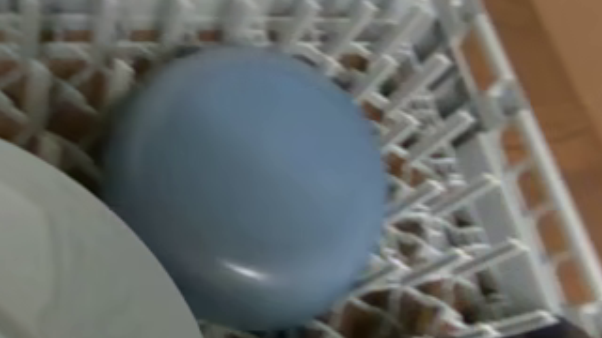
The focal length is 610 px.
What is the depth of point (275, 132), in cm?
38.9
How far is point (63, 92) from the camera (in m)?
0.464
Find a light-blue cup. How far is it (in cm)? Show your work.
Location: (243, 166)
Edges: (164, 70), (344, 294)
Apparent size = sqrt((344 - 164)^2 + (294 - 70)^2) = 287 px
True size: about 18.6 cm
Distance from the camera = focal length * true size / apparent size = 610 * 18.6 / 287 = 39.5 cm
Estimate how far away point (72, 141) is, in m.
0.450
